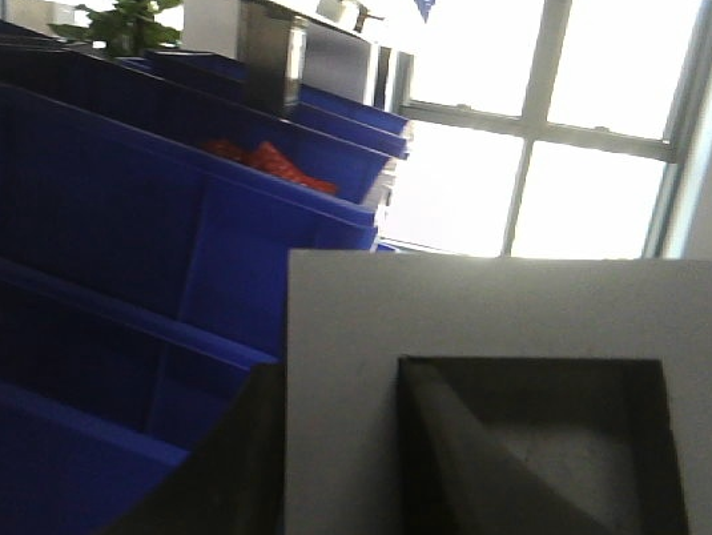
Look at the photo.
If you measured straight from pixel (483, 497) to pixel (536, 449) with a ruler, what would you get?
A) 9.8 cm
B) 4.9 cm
B) 4.9 cm
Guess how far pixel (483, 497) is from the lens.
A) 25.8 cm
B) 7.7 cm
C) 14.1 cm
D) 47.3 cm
B) 7.7 cm
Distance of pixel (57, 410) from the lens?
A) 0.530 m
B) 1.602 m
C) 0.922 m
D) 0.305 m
A) 0.530 m
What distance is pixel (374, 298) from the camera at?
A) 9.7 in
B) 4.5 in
B) 4.5 in
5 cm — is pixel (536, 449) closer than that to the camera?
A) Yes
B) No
B) No
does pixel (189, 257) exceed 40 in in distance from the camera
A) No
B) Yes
A) No
